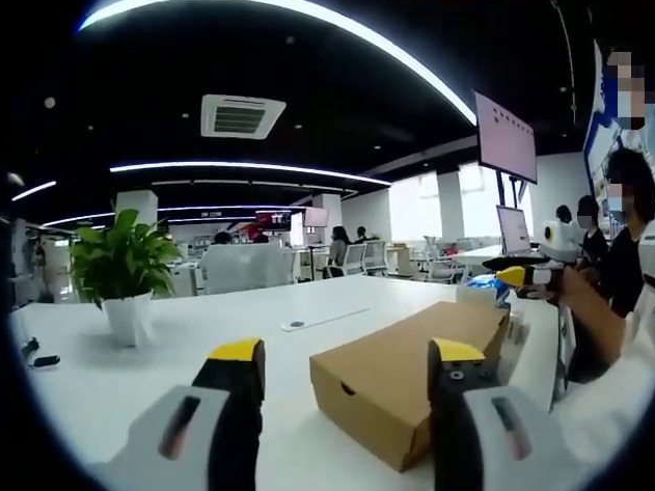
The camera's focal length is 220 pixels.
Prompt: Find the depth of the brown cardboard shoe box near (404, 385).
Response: about 6.3 inches

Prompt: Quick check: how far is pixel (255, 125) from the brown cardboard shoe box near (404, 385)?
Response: about 114.9 inches

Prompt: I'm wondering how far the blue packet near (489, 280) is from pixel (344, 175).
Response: about 191.0 inches

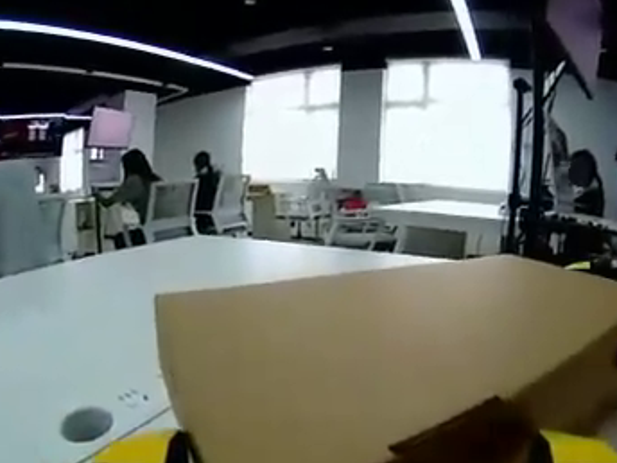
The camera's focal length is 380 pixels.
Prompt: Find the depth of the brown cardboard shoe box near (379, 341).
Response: about 5.3 inches

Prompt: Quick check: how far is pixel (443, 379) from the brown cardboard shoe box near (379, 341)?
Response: about 1.3 inches

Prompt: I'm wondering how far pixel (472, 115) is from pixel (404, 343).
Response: about 192.6 inches

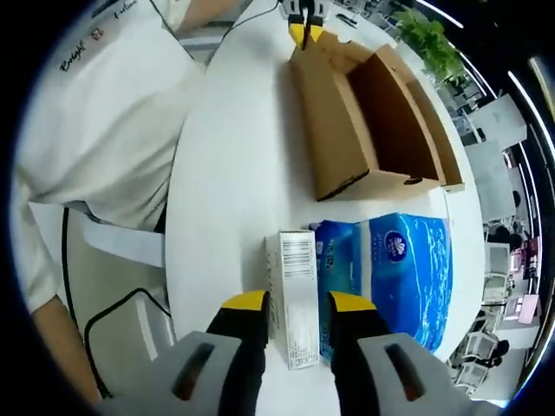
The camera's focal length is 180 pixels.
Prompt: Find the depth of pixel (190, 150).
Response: about 6.8 inches

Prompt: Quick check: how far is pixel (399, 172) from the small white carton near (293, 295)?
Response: about 9.4 inches

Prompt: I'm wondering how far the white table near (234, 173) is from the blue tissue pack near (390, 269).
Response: about 6.7 inches

